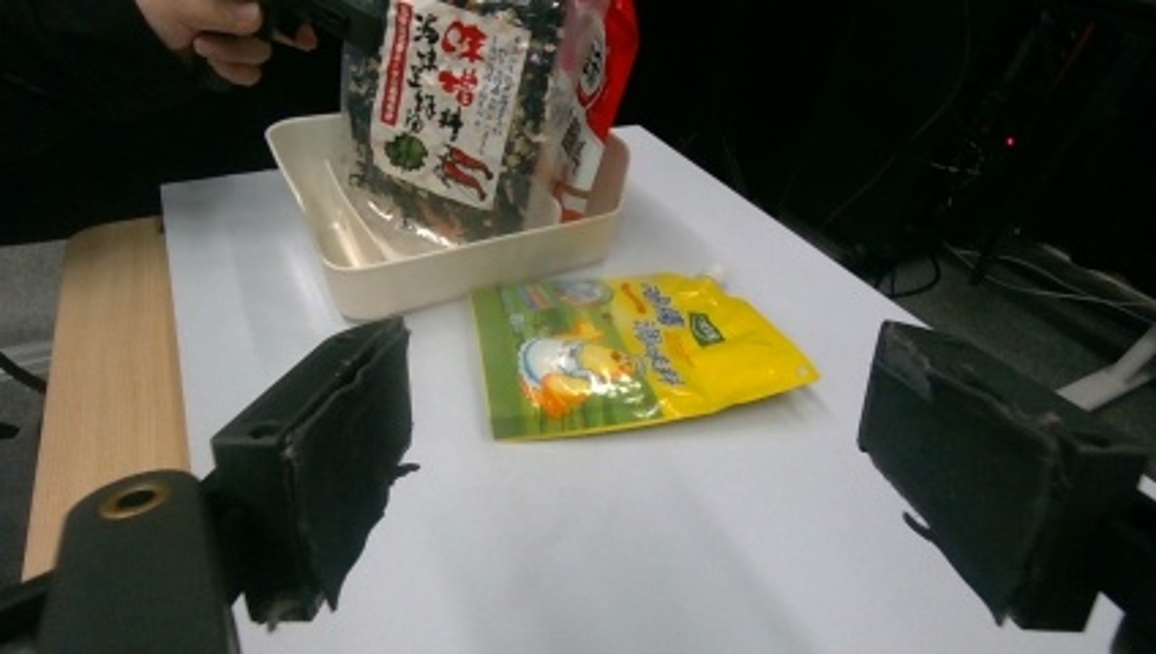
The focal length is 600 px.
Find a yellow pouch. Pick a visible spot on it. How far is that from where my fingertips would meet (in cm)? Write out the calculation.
Where the fingertips would meet: pixel (623, 360), depth ≈ 11.2 cm
Yellow pouch: pixel (633, 344), depth ≈ 38.1 cm
Ahead = object depth - fingertip depth = 38.1 - 11.2 = 26.9 cm
Right of the fingertips ≈ 2.8 cm
Down from the fingertips ≈ 0.5 cm
Total distance = sqrt(ahead^2 + right^2 + down^2) = sqrt(26.9^2 + 2.8^2 + 0.5^2) = 27.0 cm
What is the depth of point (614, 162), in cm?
45.7
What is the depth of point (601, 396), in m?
0.34
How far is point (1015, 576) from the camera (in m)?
0.07
